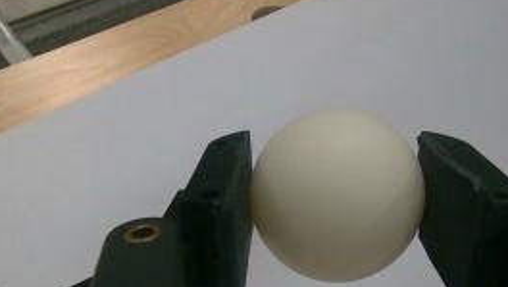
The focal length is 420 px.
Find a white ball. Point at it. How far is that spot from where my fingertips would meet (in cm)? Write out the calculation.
Where the fingertips would meet: pixel (326, 184), depth: about 10.8 cm
White ball: pixel (337, 180), depth: about 9.7 cm
Forward = object depth - fingertip depth = 9.7 - 10.8 = -1.1 cm
Right of the fingertips: about 0.2 cm
Down from the fingertips: about -0.1 cm
Straight-line distance = sqrt(forward^2 + right^2 + down^2) = sqrt((-1.1)^2 + 0.2^2 + (-0.1)^2) = 1.1 cm
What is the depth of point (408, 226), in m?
0.103
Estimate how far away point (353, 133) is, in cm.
10.2
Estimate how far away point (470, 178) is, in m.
0.087
